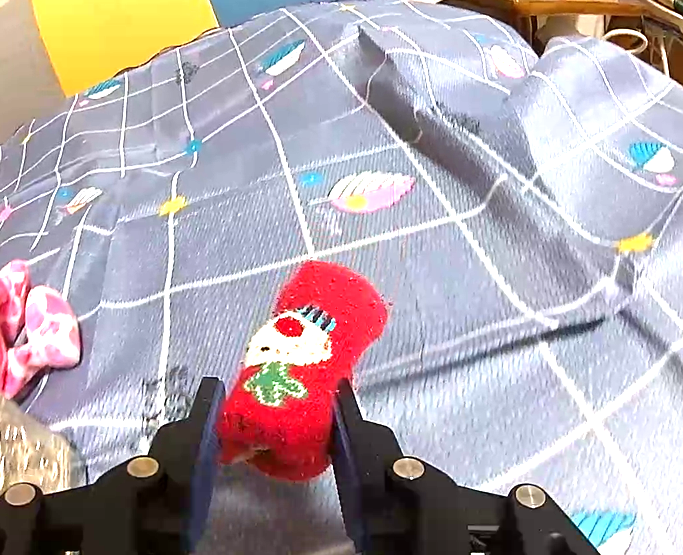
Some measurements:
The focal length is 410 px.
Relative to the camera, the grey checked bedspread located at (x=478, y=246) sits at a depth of 10.2 inches.
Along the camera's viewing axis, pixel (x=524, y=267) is 9.5 inches out.
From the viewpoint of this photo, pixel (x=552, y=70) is 13.0 inches away.
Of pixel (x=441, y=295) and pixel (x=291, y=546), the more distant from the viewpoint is pixel (x=441, y=295).
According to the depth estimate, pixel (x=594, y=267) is 8.4 inches from the camera.
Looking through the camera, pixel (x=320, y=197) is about 12.6 inches away.
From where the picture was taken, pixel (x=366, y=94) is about 16.4 inches away.
